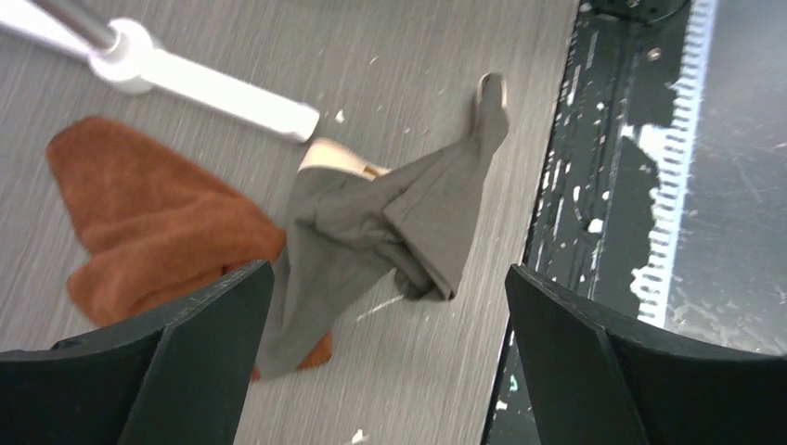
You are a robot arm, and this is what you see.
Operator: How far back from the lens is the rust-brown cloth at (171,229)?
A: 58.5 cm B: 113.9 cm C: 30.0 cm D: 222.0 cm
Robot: C
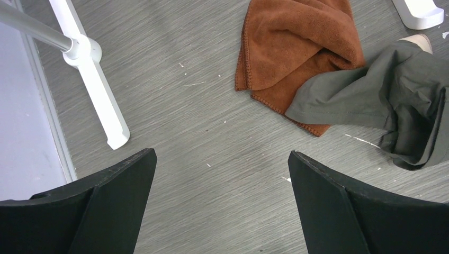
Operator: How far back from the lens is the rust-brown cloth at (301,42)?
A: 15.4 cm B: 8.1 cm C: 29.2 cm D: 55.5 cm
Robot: C
